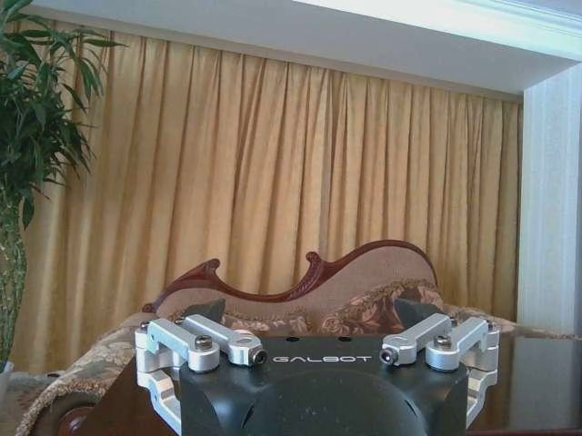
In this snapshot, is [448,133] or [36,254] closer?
[36,254]

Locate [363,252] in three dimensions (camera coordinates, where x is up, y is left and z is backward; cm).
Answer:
(-18.1, -42.2, -214.9)

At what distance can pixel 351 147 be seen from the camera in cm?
273.1

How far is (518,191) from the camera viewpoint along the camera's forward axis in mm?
3027

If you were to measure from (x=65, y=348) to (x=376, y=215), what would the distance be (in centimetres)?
232.1

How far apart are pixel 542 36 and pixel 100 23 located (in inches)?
108.71

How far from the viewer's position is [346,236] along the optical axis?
2.697m

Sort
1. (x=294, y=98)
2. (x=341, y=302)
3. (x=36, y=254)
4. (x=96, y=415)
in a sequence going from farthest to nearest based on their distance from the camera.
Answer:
(x=294, y=98), (x=36, y=254), (x=341, y=302), (x=96, y=415)

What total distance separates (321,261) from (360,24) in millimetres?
1365

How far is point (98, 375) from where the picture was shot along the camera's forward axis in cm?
100.4

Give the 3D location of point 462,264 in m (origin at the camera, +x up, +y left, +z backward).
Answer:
(-0.340, -1.345, -2.831)

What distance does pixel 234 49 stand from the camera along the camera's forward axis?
8.320 ft

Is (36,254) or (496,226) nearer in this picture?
(36,254)

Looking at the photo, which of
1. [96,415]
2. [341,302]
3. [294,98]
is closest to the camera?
[96,415]

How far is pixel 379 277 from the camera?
207.1 cm

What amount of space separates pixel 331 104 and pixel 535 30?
1.320m

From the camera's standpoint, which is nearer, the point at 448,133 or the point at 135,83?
the point at 135,83

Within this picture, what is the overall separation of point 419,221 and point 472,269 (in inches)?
24.89

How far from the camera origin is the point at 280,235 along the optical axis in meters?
2.589

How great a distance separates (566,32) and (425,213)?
1.405 m

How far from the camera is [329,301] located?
2014 mm

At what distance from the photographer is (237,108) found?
8.343ft

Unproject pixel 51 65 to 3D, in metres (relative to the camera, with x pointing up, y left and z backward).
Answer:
(0.811, 1.252, -1.845)
